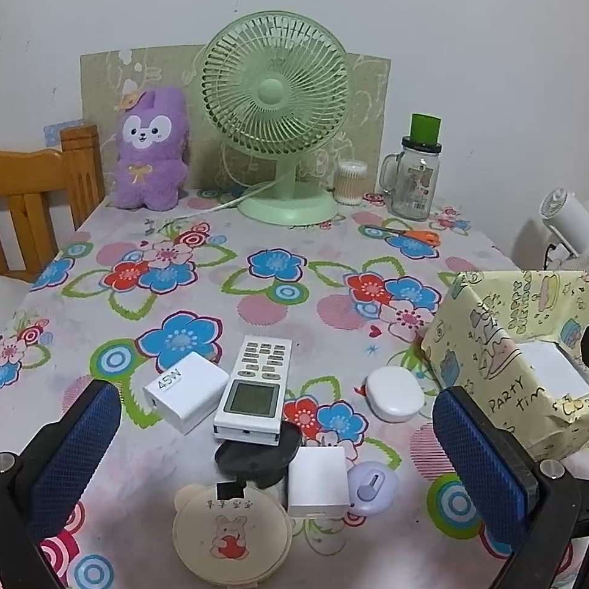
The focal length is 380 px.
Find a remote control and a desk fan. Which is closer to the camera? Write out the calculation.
Remote control: pixel (252, 404), depth ≈ 25.1 cm
Desk fan: pixel (275, 73), depth ≈ 43.1 cm
Comparison: 25.1 < 43.1
Closer: remote control
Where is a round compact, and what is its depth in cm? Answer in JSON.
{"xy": [231, 542], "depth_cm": 19.1}
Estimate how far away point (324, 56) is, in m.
0.42
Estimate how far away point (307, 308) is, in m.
0.41
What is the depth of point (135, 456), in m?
0.24
